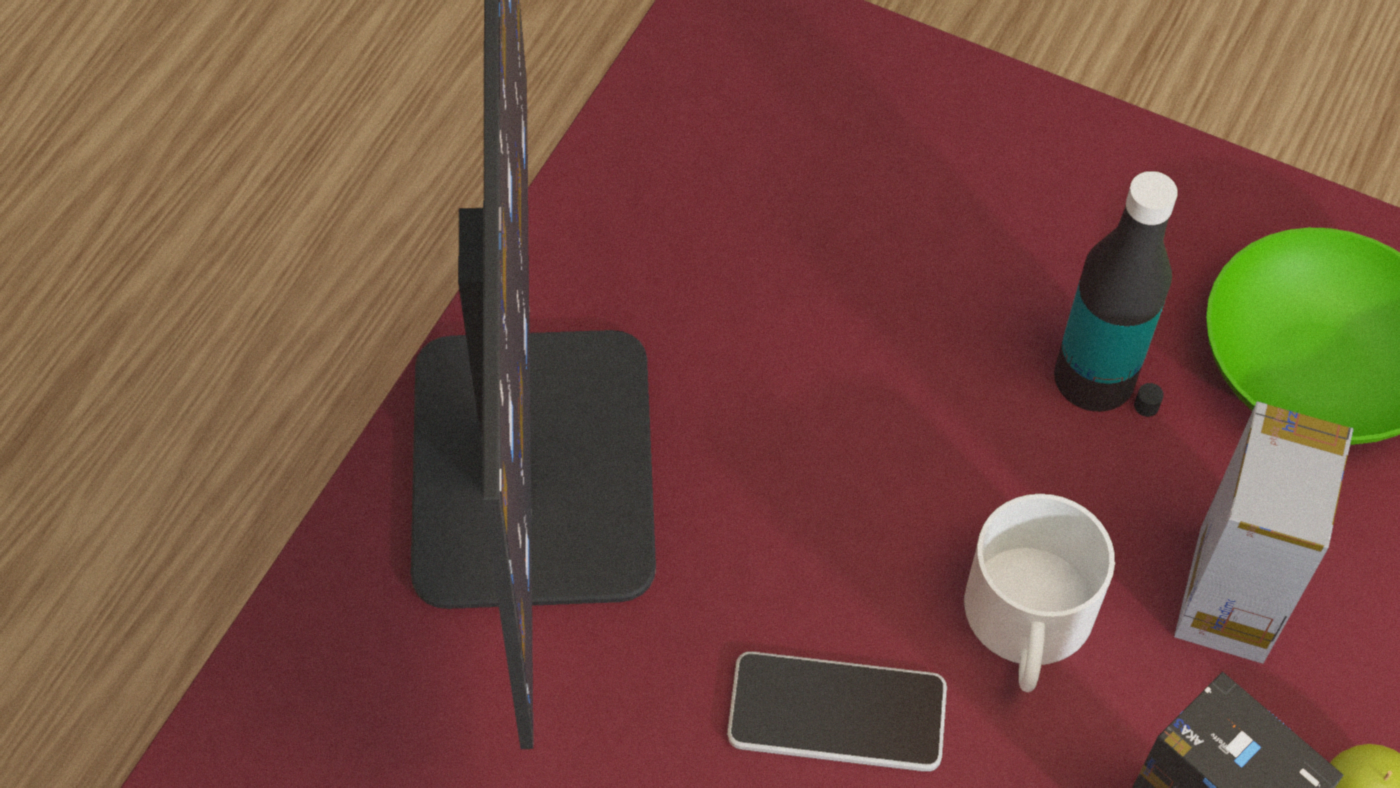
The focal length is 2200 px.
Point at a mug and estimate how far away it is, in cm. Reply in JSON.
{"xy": [1039, 575], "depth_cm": 153.4}
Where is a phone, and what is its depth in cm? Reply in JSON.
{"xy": [837, 711], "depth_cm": 147.5}
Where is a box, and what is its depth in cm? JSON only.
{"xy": [1264, 532], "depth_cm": 136.5}
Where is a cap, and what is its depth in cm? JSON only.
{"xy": [1148, 399], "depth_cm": 159.3}
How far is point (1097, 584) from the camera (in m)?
1.501
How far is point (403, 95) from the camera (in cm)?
267.0
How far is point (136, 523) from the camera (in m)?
2.364
